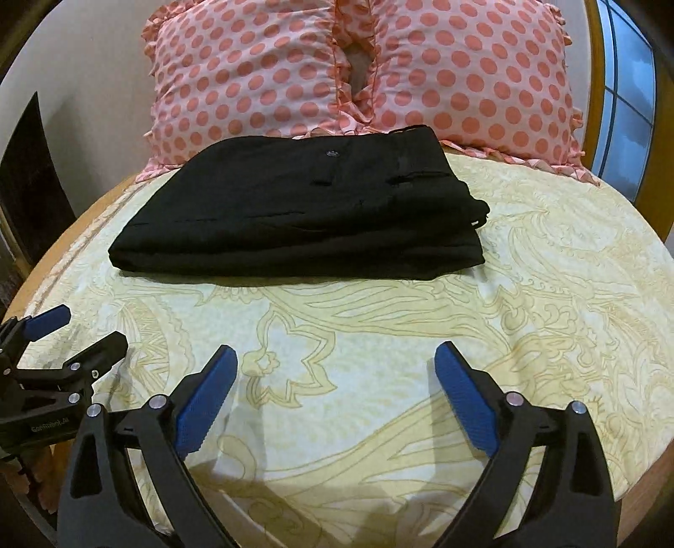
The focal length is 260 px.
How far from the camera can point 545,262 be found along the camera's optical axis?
0.494 feet

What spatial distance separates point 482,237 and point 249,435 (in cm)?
20.1

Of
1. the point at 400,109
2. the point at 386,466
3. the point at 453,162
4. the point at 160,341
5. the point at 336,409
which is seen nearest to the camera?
the point at 386,466

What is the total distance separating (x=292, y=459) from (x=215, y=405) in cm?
4.0

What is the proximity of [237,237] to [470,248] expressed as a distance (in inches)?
5.70

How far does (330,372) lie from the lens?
4.64 inches

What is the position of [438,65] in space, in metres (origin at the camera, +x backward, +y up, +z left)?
(-0.268, 0.308, -0.152)

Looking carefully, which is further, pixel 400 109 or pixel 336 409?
pixel 400 109

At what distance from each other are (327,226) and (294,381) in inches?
3.37

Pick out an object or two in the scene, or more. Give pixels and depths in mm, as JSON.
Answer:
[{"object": "button", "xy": [332, 154], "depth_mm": 248}]

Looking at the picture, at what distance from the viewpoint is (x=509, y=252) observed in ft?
0.536

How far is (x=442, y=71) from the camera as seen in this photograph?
27.2 cm

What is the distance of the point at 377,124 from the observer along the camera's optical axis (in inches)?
14.76

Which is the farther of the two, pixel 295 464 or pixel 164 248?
pixel 164 248

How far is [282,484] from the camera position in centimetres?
8.0

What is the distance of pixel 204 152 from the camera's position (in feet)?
0.964

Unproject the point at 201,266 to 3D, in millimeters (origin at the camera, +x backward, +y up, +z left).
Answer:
(-164, 5, 93)

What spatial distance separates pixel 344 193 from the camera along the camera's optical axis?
0.189m
